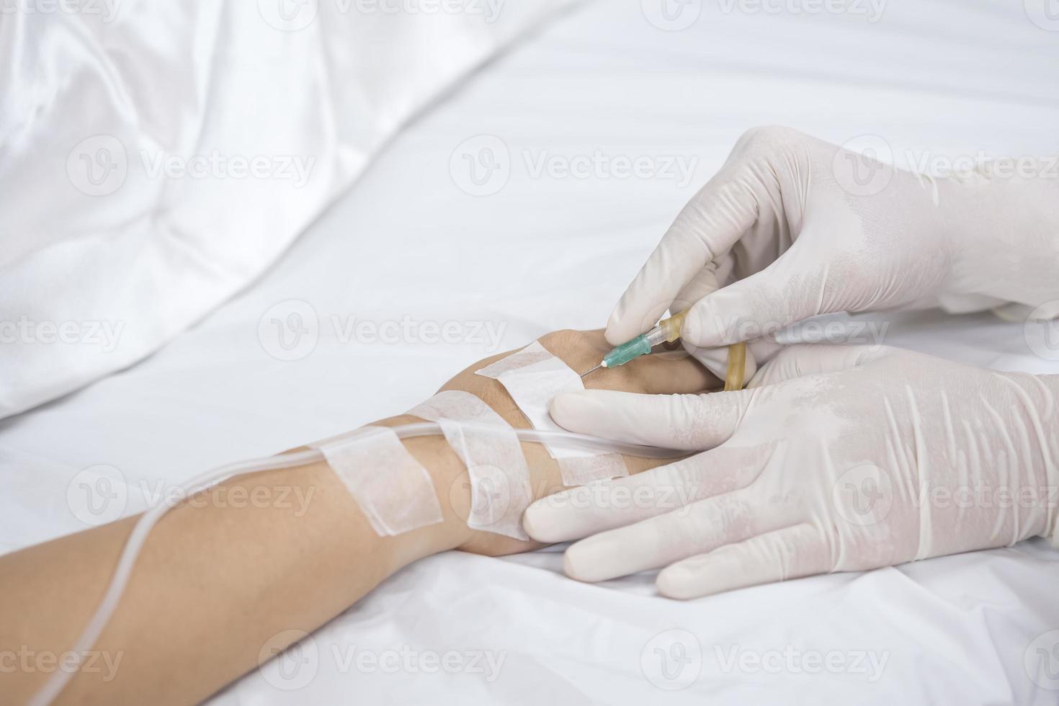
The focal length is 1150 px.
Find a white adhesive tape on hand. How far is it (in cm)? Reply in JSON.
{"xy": [484, 459], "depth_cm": 44.5}
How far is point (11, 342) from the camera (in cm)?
49.3
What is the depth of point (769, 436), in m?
0.455
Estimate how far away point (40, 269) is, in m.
0.504
